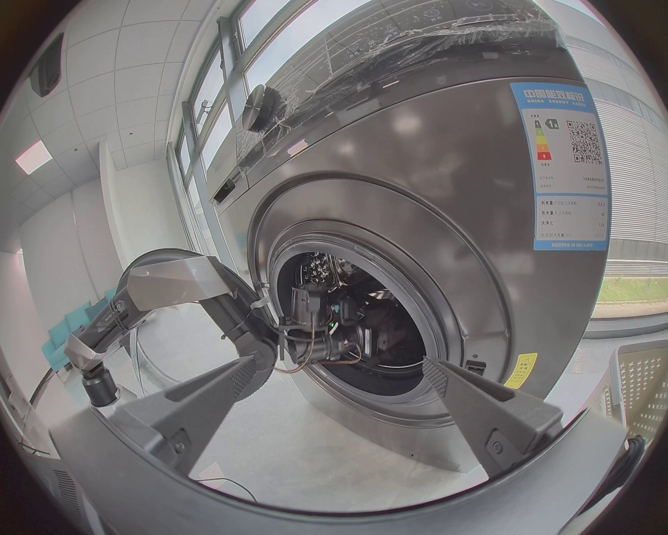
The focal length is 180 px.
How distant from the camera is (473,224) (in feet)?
0.342

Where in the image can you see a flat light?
(33, 157)

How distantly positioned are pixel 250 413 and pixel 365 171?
0.899m

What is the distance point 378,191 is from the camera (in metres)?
0.140

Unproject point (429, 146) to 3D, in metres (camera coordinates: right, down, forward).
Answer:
(0.065, -0.081, 0.100)

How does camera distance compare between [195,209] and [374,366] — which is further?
[195,209]

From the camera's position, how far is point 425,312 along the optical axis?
16.2cm

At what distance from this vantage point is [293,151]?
16.7 centimetres

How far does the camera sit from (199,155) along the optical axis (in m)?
1.883

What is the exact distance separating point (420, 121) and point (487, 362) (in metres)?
0.219

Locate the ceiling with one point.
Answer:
[104,56]

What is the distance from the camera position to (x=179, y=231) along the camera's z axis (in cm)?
274.3

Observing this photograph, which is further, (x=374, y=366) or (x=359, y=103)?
(x=374, y=366)

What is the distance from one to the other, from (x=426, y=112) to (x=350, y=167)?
73mm

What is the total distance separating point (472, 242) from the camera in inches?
4.32

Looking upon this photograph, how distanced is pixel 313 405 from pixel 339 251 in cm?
65.0

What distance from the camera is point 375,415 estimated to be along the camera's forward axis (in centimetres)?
30.8

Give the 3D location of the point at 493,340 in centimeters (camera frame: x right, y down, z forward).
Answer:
(14.4, 6.7, 12.2)

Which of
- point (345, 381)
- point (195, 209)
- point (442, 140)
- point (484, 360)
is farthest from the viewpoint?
point (195, 209)
